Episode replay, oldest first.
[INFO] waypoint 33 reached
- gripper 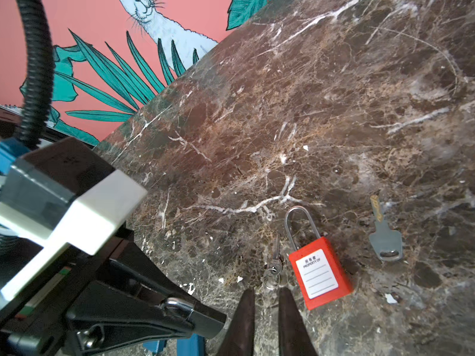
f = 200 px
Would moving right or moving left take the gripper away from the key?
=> left
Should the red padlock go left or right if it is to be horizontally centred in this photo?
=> left
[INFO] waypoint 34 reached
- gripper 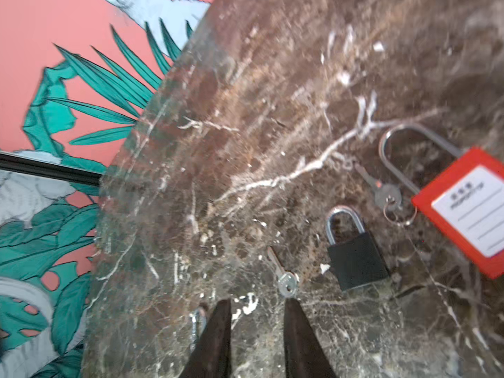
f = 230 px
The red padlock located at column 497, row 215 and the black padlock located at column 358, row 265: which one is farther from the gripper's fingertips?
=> the red padlock
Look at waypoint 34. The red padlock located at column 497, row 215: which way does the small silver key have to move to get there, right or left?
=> right
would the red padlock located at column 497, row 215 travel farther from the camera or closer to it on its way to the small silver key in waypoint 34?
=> farther
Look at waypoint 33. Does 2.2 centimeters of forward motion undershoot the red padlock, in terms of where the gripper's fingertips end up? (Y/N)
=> Y
